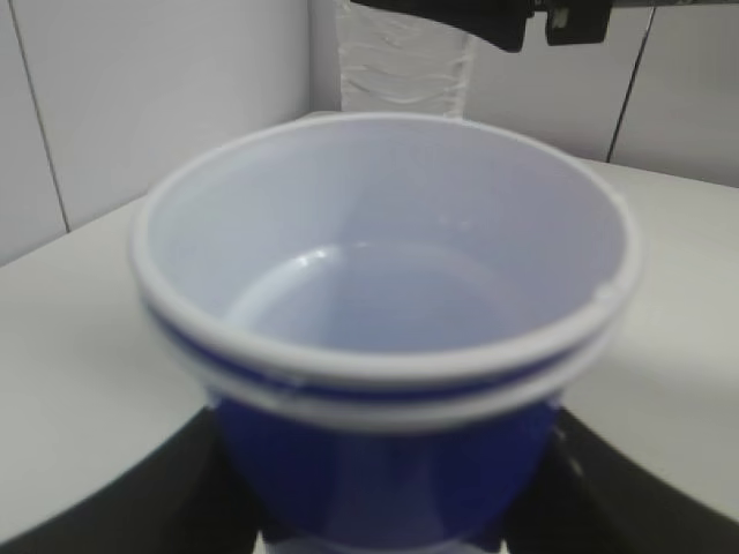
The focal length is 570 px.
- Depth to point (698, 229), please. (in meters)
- 0.505 m
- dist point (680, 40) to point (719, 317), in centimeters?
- 30.8 cm
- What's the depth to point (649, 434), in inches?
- 11.8 in
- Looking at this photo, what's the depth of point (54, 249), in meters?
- 0.416 m
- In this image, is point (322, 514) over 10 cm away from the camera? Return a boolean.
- false
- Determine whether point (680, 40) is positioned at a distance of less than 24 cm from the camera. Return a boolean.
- false
